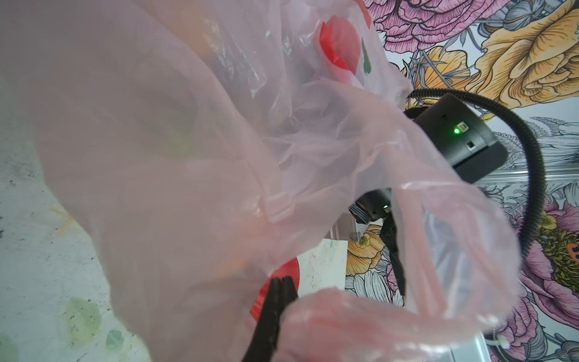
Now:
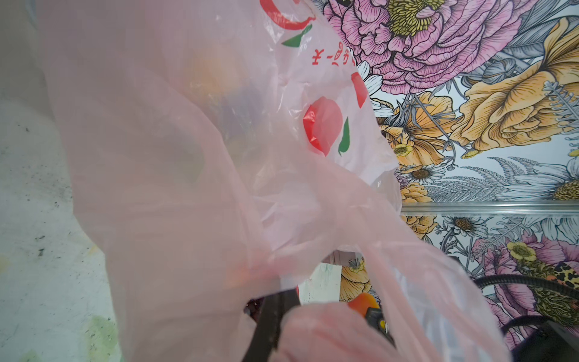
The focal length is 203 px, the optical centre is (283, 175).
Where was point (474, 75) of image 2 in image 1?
[494, 20]
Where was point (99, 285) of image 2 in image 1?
[75, 267]
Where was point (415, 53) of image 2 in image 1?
[423, 0]
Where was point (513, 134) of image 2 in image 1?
[538, 90]
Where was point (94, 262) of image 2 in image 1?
[65, 243]
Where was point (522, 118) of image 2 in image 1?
[550, 70]
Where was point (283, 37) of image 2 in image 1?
out of view
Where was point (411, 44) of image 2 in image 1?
out of view
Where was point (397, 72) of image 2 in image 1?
[403, 25]
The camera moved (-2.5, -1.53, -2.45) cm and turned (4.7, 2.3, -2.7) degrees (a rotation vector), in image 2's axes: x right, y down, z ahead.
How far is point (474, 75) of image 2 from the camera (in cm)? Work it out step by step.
Match in image 1: (494, 20)
Lens distortion: small, but non-square pixels can throw off triangulation
Estimated depth ≈ 43.7 cm
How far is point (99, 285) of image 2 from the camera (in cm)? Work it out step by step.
Match in image 1: (75, 267)
Lens distortion: small, but non-square pixels can throw off triangulation
Estimated depth ≈ 19.5 cm
